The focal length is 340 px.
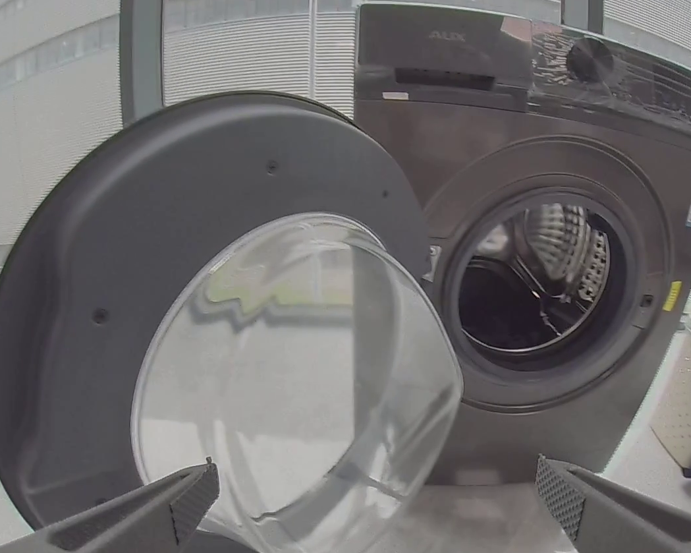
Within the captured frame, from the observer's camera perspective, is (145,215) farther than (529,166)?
No

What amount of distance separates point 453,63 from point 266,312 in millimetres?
351

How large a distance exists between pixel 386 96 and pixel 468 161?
0.130 meters

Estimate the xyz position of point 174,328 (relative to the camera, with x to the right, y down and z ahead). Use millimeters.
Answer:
(-98, 29, 184)

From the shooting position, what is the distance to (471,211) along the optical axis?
1.424 feet

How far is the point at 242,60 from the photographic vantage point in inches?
41.64

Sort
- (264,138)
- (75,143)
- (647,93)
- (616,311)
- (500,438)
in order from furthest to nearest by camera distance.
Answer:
(75,143) > (500,438) > (616,311) > (647,93) > (264,138)

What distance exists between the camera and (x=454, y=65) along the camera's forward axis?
35.4 centimetres

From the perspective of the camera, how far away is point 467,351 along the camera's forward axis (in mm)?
512

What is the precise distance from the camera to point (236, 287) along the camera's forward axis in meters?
0.211

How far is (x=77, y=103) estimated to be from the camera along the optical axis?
0.992m

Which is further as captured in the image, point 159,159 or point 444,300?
point 444,300

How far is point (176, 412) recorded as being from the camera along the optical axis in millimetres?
191

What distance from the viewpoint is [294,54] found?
1044 mm

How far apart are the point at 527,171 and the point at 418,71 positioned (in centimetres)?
19.0

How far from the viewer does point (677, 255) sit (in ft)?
1.322

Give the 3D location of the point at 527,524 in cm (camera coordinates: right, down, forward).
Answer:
(36.7, 50.9, 53.7)

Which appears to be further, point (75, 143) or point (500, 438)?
point (75, 143)

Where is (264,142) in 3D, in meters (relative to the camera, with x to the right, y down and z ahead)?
(-0.050, -0.081, 0.199)

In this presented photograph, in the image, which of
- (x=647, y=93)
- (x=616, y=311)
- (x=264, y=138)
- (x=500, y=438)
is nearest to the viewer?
(x=264, y=138)

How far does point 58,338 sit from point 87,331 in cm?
1.5

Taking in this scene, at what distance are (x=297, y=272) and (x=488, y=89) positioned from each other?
0.327 m

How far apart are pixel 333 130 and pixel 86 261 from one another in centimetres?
17.9
